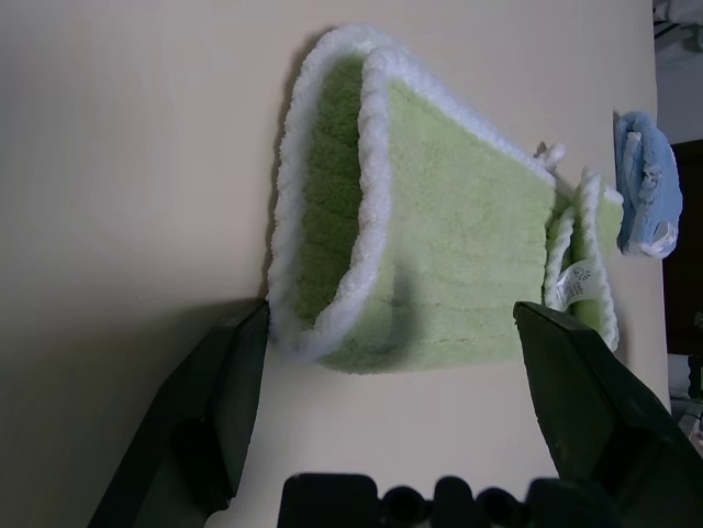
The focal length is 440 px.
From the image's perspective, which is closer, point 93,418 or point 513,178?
point 93,418

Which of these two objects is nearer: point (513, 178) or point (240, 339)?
point (240, 339)

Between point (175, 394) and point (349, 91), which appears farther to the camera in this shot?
point (349, 91)

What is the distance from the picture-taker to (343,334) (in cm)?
11.1

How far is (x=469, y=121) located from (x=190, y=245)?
0.112 metres

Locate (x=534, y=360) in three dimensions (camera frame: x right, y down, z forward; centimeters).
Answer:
(4.5, 2.2, 10.6)

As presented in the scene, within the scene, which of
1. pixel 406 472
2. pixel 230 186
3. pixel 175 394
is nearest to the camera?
pixel 175 394

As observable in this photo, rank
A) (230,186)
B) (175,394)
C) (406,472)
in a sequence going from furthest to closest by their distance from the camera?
1. (406,472)
2. (230,186)
3. (175,394)

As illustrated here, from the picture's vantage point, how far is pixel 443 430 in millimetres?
204

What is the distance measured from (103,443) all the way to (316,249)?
0.071 m

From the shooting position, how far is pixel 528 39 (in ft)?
0.884

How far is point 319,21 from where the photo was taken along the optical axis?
141mm

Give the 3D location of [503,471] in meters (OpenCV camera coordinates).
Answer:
(0.088, 0.117, 0.248)

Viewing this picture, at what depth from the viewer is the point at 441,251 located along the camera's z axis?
0.495 ft

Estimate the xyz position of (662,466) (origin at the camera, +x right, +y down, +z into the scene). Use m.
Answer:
(0.049, 0.031, 0.067)

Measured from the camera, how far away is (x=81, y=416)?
0.093 meters

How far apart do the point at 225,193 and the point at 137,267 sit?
3.1 cm

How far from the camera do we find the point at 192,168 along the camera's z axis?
0.111m

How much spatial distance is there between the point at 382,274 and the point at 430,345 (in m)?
0.042

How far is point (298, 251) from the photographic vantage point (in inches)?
4.92

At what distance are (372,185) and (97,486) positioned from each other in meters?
0.096

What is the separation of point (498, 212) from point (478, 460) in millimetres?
134

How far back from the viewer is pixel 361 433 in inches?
6.39
